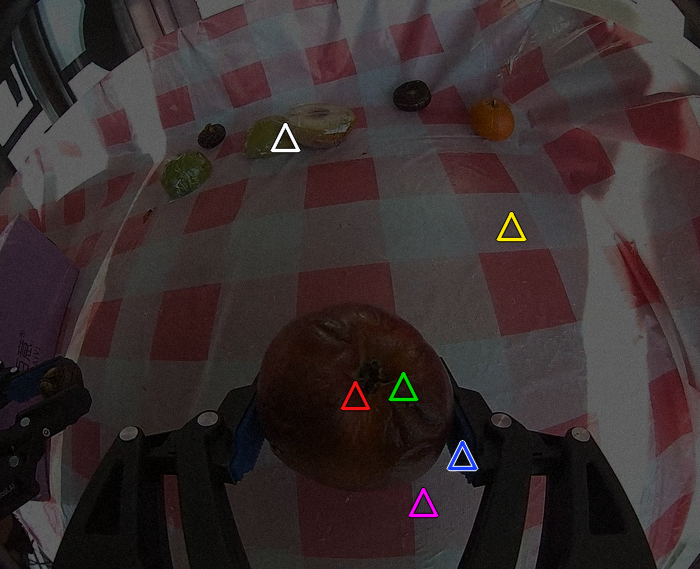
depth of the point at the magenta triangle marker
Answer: approx. 103 mm
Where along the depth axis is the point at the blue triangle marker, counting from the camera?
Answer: approx. 70 mm
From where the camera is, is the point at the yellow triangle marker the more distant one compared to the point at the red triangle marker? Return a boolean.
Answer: true
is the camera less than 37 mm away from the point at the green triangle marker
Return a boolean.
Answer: false
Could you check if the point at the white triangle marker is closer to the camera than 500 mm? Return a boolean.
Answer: true
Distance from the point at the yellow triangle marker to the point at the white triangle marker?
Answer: approx. 212 mm
